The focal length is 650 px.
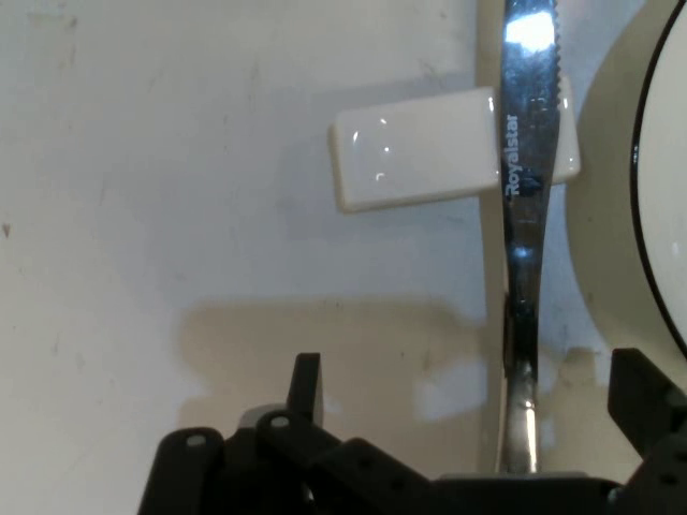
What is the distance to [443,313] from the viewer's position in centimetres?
22.2

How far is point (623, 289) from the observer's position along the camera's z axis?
21.5 centimetres

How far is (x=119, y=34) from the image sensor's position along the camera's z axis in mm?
234

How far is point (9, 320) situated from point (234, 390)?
0.289ft

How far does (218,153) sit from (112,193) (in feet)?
0.14

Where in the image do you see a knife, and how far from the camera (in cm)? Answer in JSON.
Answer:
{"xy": [522, 215], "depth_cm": 20.8}

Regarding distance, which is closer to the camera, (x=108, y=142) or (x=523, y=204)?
(x=523, y=204)

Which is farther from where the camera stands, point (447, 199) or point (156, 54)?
point (156, 54)

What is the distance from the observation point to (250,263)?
0.23m

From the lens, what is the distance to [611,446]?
0.22 m

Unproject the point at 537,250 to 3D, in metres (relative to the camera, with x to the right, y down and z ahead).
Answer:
(0.063, -0.002, 0.211)

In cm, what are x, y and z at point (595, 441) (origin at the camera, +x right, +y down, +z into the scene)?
(8.3, 6.2, 21.8)

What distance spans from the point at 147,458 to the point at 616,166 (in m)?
0.19

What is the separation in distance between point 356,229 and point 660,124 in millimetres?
98

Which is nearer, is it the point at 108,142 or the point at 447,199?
the point at 447,199

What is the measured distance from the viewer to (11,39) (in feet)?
0.79

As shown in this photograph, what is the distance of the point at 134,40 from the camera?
234mm

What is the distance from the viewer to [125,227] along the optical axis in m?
0.23
